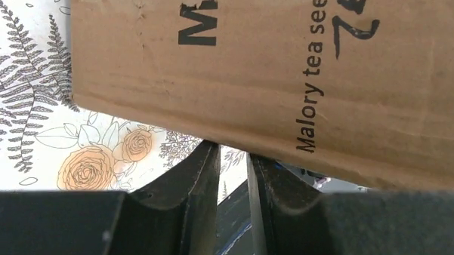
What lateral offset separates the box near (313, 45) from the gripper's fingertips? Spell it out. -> Twenty-five millimetres right
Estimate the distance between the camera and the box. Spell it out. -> Eighty-eight millimetres
